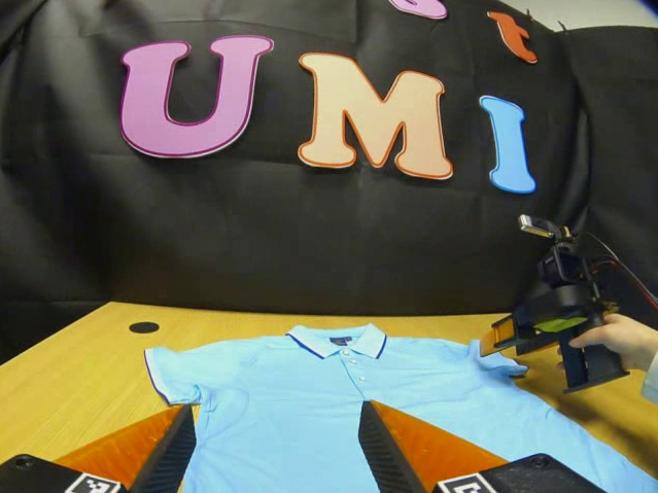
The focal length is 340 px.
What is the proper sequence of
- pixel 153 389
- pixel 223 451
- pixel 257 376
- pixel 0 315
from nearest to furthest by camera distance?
pixel 223 451 < pixel 153 389 < pixel 257 376 < pixel 0 315

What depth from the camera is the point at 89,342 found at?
0.384 metres

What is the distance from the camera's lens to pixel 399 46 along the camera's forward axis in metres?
0.628

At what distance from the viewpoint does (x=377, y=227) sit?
0.656 metres

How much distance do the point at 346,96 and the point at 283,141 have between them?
0.173 meters

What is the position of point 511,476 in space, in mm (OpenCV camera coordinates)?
(61, 76, 65)

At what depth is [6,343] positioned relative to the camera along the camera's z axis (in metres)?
0.458

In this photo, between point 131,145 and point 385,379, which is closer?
point 385,379

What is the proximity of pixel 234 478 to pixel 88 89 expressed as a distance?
792 mm

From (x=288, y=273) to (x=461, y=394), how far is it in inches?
16.24

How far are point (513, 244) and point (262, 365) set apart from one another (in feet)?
2.091

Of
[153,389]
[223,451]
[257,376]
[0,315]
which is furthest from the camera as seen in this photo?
[0,315]

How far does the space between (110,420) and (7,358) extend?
2.035ft

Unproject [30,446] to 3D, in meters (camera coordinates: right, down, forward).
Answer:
(-0.246, 0.190, 0.137)

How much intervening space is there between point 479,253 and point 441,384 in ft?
1.377

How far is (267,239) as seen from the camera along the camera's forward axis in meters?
0.623

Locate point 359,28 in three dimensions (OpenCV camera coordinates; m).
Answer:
(0.095, -0.577, 0.607)

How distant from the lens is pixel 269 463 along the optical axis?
0.216 m

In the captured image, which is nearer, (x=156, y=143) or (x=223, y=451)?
(x=223, y=451)

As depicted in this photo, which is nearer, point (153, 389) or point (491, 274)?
point (153, 389)

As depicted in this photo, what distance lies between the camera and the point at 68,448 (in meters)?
0.157

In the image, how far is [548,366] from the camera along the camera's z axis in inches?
16.93

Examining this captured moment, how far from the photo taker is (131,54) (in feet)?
1.630
